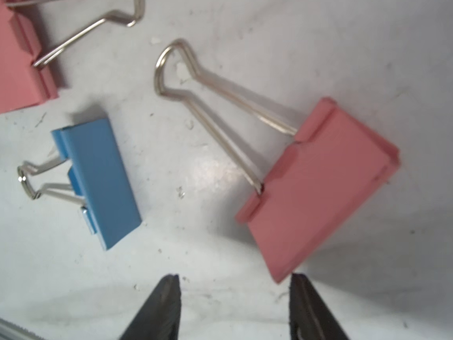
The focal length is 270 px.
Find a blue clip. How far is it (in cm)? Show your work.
Location: (85, 141)
Opposite edges: (79, 124), (122, 238)
Apparent span = sqrt((122 - 79)^2 + (238 - 124)^2) = 122 px
Actual span ≈ 4.9 cm
Depth = focal length * actual span / apparent span = 270 * 4.9 / 122 = 10.8 cm
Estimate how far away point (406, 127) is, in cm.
7.3
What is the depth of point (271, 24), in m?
0.08
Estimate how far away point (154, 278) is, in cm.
13.3
